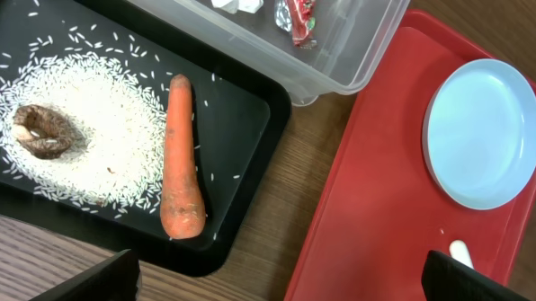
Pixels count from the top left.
Is the statement 'the carrot is to the right of the gripper, as the camera sees it' false or true?
A) false B) true

A

Is there more horizontal room between the carrot and the left edge of the photo than between it and the right edge?
A) no B) yes

A

If one arm comes in from the left edge of the photo and another from the right, which arm is nearer to the light blue bowl near column 482, row 124, left or right?
A) right B) left

A

